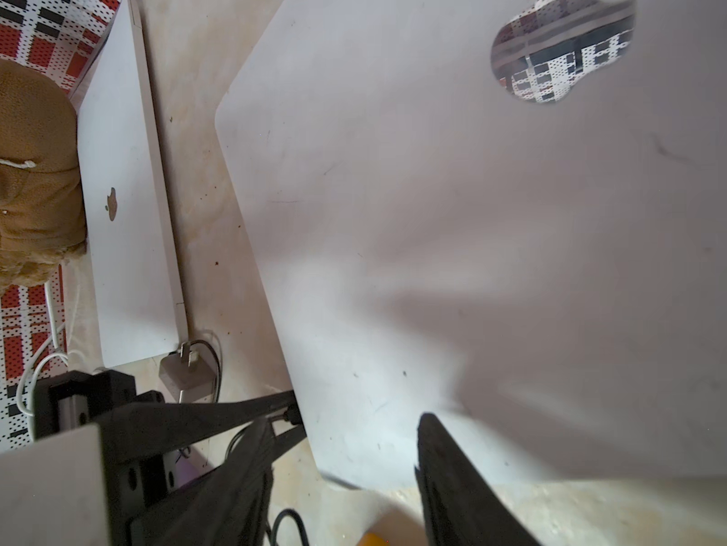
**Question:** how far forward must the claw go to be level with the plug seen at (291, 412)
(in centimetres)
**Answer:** 5.6

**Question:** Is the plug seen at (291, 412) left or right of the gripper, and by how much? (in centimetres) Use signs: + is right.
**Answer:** -2.8

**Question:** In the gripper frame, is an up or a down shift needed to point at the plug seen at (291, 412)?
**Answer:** down

